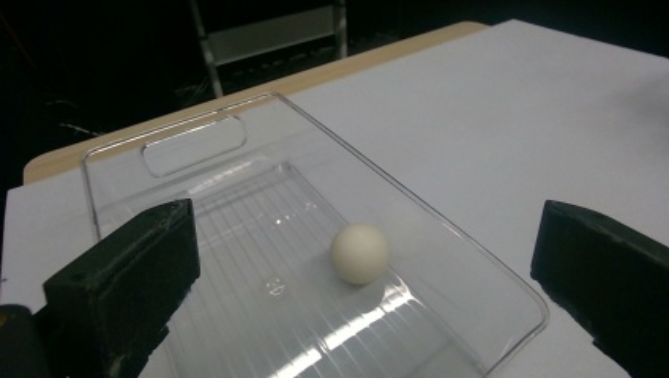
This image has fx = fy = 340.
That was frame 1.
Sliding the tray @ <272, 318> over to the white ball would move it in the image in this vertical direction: up.
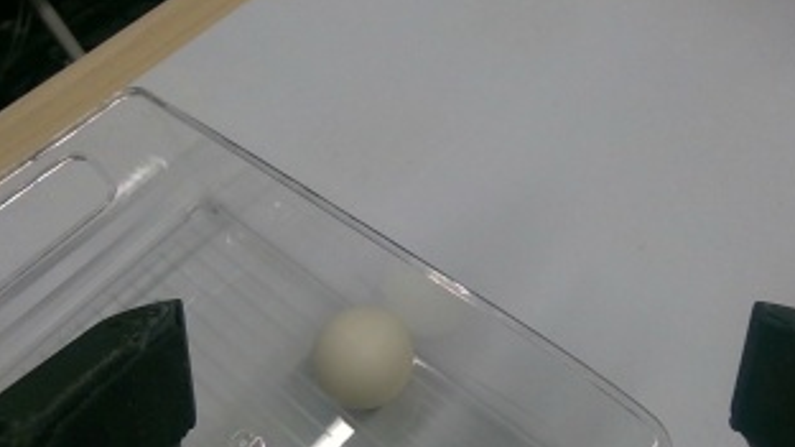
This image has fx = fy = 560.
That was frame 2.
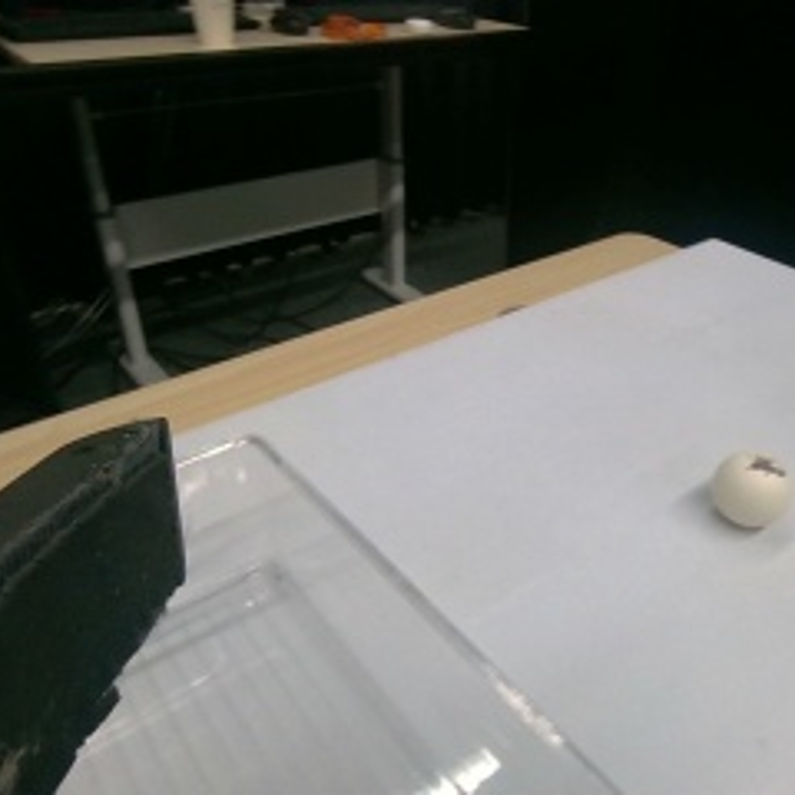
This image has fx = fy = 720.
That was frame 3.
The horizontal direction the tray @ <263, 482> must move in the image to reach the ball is right.
